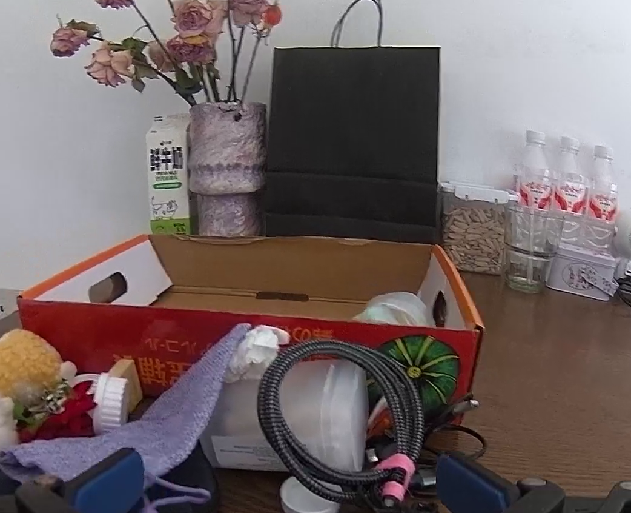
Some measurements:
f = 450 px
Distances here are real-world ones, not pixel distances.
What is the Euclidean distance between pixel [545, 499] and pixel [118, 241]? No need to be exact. about 38 in
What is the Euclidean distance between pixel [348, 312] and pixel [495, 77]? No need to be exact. about 19 in
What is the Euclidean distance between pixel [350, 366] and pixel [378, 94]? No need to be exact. about 19 in
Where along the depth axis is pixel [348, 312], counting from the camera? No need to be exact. about 18 in
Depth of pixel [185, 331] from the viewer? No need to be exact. about 11 in
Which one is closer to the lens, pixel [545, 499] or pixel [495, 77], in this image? pixel [545, 499]
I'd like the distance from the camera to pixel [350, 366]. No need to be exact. about 9 in
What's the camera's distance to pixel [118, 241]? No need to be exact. about 36 in
